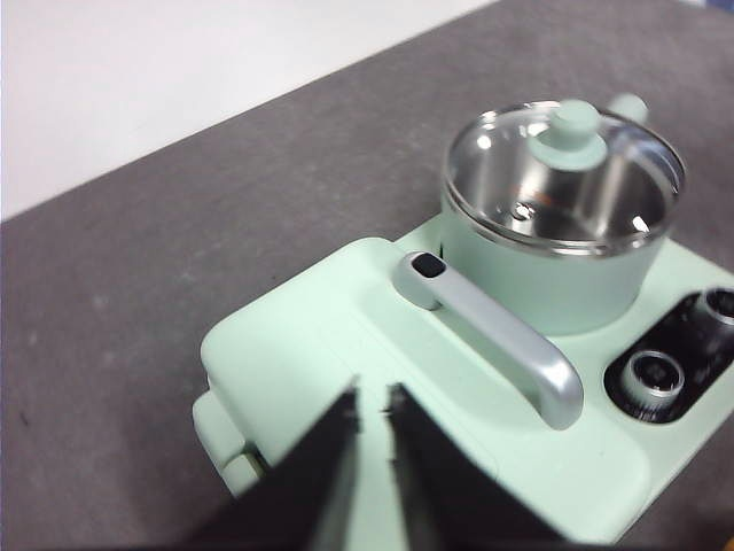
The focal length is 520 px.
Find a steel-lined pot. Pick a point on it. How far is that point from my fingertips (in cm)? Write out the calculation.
Where the fingertips would meet: pixel (379, 401), depth ≈ 12.3 cm
Steel-lined pot: pixel (546, 241), depth ≈ 31.1 cm
Forward = object depth - fingertip depth = 31.1 - 12.3 = 18.8 cm
Right of the fingertips ≈ 10.1 cm
Down from the fingertips ≈ -5.0 cm
Straight-line distance = √(forward² + right² + down²) = √(18.8² + 10.1² + (-5.0)²) = 21.9 cm
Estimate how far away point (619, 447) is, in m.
0.280
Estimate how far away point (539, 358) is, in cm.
28.1
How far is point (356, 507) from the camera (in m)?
0.273
